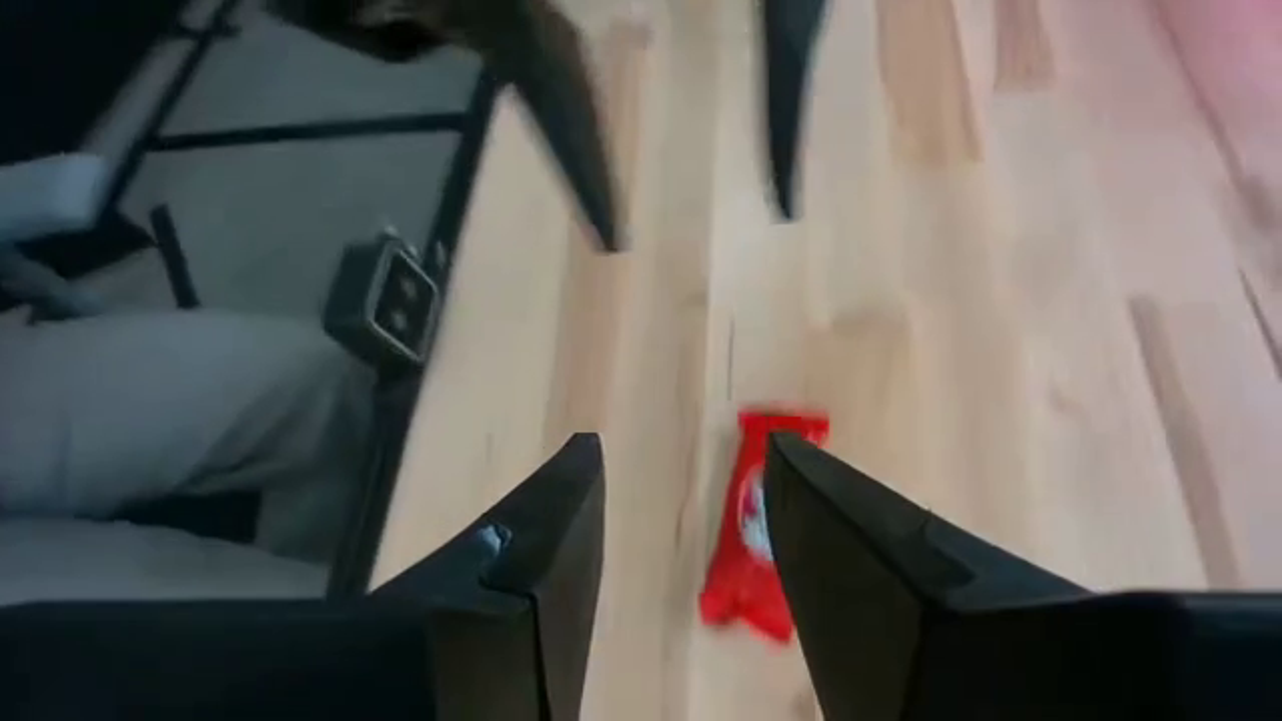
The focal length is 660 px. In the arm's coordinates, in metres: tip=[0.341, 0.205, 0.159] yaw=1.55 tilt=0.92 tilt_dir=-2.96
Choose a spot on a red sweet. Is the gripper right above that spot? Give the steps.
Red sweet: at (742, 593)
Going straight down, the gripper lands at: (772, 610)
Offset right in the image ~ -0.009 m
Offset up in the image ~ 0.007 m
Image right, in the arm's axes = (cos(yaw), sin(yaw)) = (cos(1.55), sin(1.55)) = (0.021, 1.000)
Image up, in the arm's axes = (-sin(yaw), cos(yaw)) = (-1.000, 0.021)
Move = offset right * image right + offset up * image up = -0.009 * (0.021, 1.000) + 0.007 * (-1.000, 0.021) = (-0.007, -0.009) m
Goal = tip + move = (0.341, 0.205) + (-0.007, -0.009) = (0.334, 0.196) m
Distance to move = sqrt((-0.007)**2 + (-0.009)**2) = 0.011 m
Lined up (within 0.02 m)? 0.011 < 0.02, so yes
